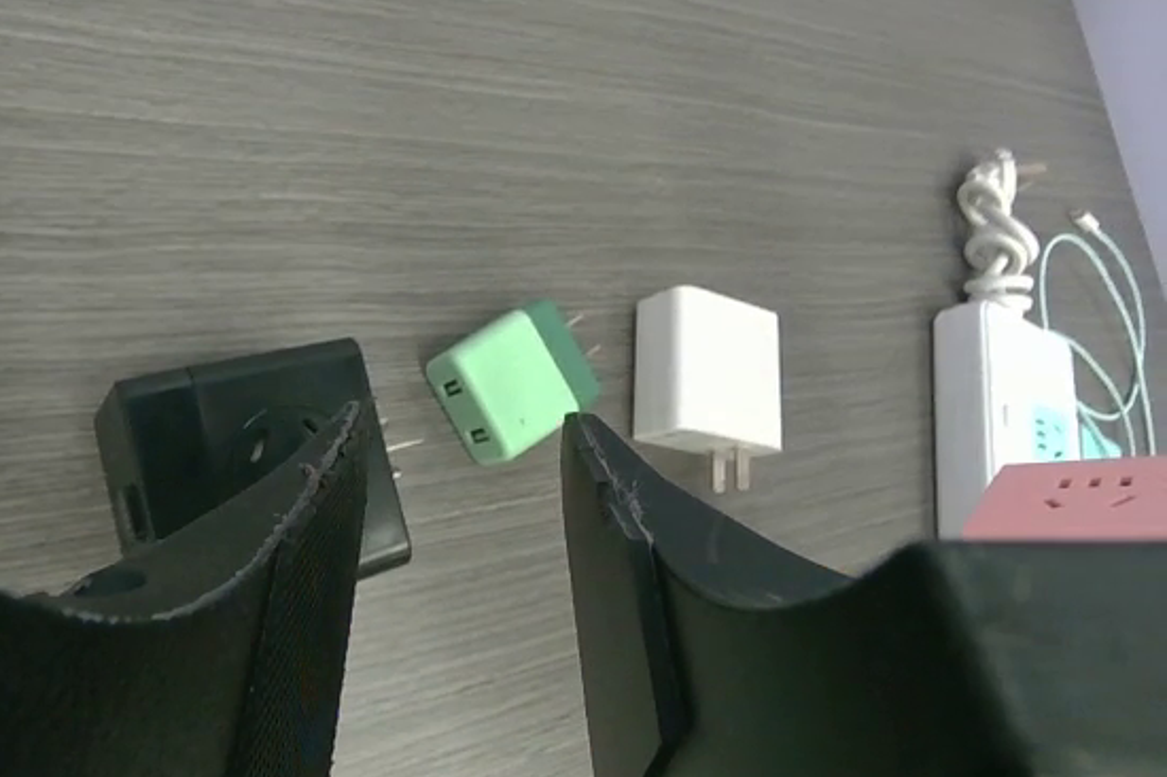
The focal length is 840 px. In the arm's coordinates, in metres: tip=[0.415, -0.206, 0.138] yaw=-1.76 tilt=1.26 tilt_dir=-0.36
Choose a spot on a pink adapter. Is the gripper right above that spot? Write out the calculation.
Pink adapter: pixel (1104, 502)
Going straight down, the gripper lands at: (283, 512)
Offset right in the picture ≈ 0.145 m
Offset up in the picture ≈ -0.007 m
Picture right, in the arm's axes = (cos(yaw), sin(yaw)) = (cos(-1.76), sin(-1.76)) = (-0.188, -0.982)
Picture up, in the arm's axes = (-sin(yaw), cos(yaw)) = (0.982, -0.188)
Move = offset right × picture right + offset up × picture up = 0.145 × (-0.188, -0.982) + (-0.007) × (0.982, -0.188) = (-0.034, -0.141) m
New position = tip + move = (0.415, -0.206) + (-0.034, -0.141) = (0.381, -0.347) m
Distance to move = √((-0.034)² + (-0.141)²) = 0.145 m
Lined up (within 0.02 m)? 0.145 ≥ 0.02, so no
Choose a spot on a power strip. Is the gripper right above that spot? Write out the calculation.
Power strip: pixel (1004, 370)
Going straight down, the gripper lands at: (283, 512)
Offset right in the picture ≈ 0.341 m
Offset up in the picture ≈ 0.086 m
Picture right, in the arm's axes = (cos(yaw), sin(yaw)) = (cos(-1.76), sin(-1.76)) = (-0.188, -0.982)
Picture up, in the arm's axes = (-sin(yaw), cos(yaw)) = (0.982, -0.188)
Move = offset right × picture right + offset up × picture up = 0.341 × (-0.188, -0.982) + 0.086 × (0.982, -0.188) = (0.020, -0.351) m
New position = tip + move = (0.415, -0.206) + (0.020, -0.351) = (0.435, -0.557) m
Distance to move = √(0.020² + (-0.351)²) = 0.352 m
Lined up (within 0.02 m)? 0.352 ≥ 0.02, so no
